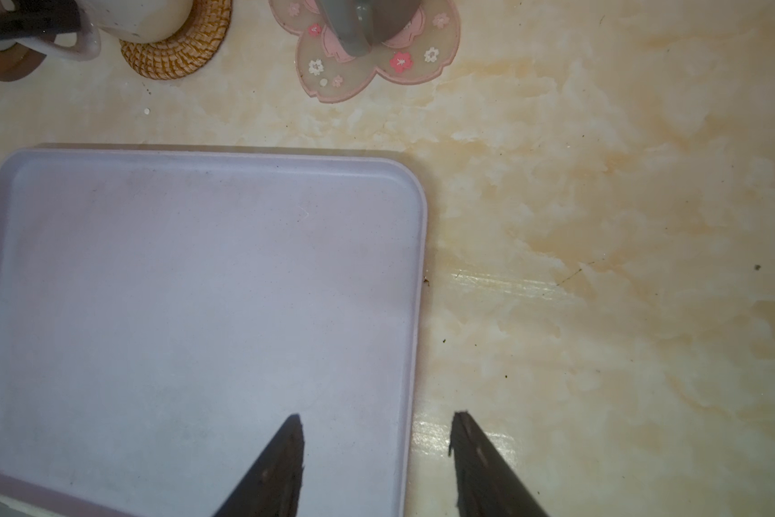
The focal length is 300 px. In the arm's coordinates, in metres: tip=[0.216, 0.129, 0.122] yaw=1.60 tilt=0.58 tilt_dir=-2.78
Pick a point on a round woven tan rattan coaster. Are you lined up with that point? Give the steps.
Round woven tan rattan coaster: at (174, 54)
Going straight down, the gripper lands at: (408, 355)
Gap right in the picture ≈ -0.188 m
Gap up in the picture ≈ 0.219 m
Picture right, in the arm's axes = (cos(yaw), sin(yaw)) = (cos(1.60), sin(1.60)) = (-0.029, 1.000)
Picture up, in the arm's axes = (-sin(yaw), cos(yaw)) = (-1.000, -0.029)
Move = gap right × picture right + gap up × picture up = -0.188 × (-0.029, 1.000) + 0.219 × (-1.000, -0.029) = (-0.214, -0.194) m
Target = tip + move = (0.216, 0.129) + (-0.214, -0.194) = (0.002, -0.065) m
Distance to move = √((-0.214)² + (-0.194)²) = 0.289 m
Lined up (within 0.02 m)? 0.289 ≥ 0.02, so no
